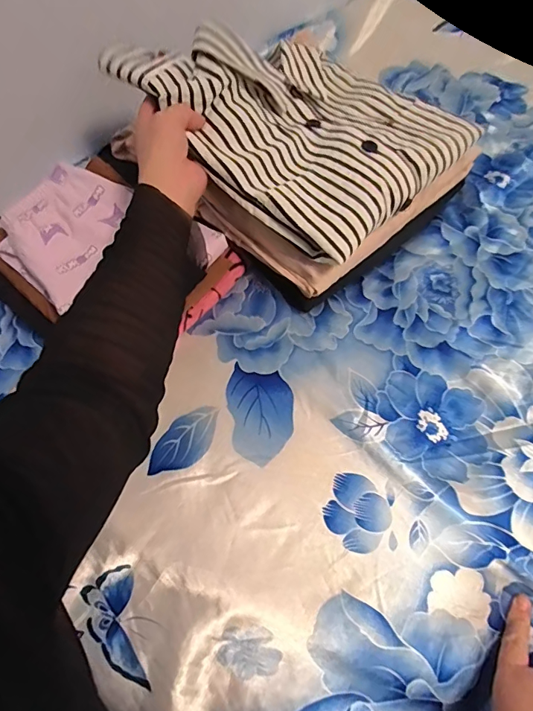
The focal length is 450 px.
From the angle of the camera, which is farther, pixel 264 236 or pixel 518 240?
pixel 518 240

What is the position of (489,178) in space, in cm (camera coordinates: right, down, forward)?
(30.5, -24.2, 61.5)

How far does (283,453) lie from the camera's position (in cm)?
44.2

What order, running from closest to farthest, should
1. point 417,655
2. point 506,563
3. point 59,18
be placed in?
point 417,655, point 506,563, point 59,18

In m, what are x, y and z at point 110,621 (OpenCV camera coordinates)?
(-0.148, 0.253, 0.423)

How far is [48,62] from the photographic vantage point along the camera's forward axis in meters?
0.571

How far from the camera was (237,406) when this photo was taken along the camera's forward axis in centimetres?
46.4

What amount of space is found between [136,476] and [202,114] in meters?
0.389

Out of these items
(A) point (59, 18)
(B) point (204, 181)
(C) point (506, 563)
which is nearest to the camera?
(C) point (506, 563)

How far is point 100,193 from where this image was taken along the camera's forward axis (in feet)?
1.777

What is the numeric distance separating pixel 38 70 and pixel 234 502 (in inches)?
22.72

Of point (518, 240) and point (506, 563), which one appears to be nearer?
point (506, 563)

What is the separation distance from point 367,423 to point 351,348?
0.085 metres

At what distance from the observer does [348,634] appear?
1.221 ft

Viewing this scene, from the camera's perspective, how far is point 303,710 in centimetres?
36.5

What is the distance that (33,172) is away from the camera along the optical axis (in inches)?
25.42

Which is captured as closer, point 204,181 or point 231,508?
point 231,508

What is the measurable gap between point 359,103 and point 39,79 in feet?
1.344

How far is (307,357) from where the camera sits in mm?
487

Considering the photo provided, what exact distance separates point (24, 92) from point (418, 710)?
78.0cm

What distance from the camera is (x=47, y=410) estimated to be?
0.895ft

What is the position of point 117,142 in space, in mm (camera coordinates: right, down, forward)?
(-202, -289, 607)

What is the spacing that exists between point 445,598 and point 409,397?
0.611 ft
